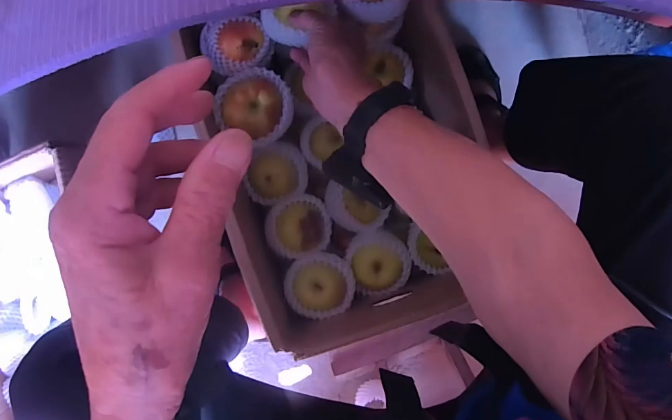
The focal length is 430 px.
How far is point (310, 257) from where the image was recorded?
507 mm

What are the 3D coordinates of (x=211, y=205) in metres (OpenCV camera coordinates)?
(-0.044, -0.002, 0.144)

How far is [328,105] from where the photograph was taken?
1.201ft

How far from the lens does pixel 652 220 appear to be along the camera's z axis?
0.242 m

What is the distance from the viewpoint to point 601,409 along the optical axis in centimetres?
14.2

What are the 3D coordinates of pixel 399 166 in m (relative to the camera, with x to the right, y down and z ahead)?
(0.045, -0.032, 0.303)

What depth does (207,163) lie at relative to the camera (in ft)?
0.483

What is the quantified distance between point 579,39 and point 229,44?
0.687 metres

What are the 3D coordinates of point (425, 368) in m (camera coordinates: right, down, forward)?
(0.149, 0.260, 0.657)

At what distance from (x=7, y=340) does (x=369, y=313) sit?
0.536 meters

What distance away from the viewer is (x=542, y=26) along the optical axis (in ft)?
2.319

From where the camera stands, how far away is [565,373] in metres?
0.169

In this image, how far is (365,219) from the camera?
52.6 cm

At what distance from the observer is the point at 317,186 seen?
0.553 metres

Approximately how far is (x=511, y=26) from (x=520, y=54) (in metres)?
0.063
